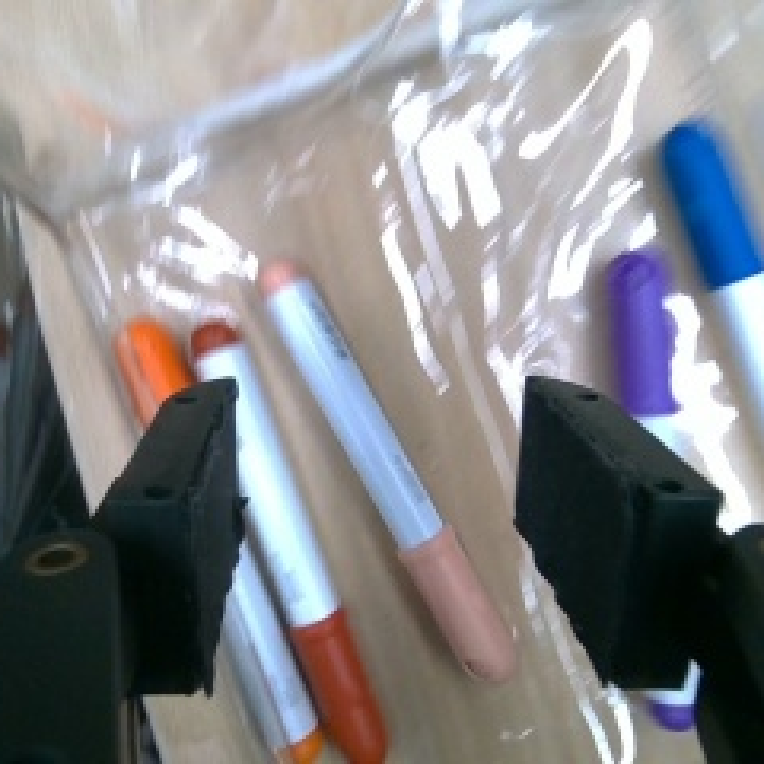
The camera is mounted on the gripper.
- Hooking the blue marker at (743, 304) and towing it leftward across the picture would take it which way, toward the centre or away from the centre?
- toward the centre
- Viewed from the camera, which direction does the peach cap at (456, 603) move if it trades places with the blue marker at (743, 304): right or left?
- right
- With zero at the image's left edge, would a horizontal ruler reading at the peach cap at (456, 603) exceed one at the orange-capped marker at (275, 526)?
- yes
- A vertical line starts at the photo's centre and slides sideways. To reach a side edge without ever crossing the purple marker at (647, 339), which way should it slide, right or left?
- left
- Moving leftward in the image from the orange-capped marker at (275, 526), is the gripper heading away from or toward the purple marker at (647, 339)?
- away from
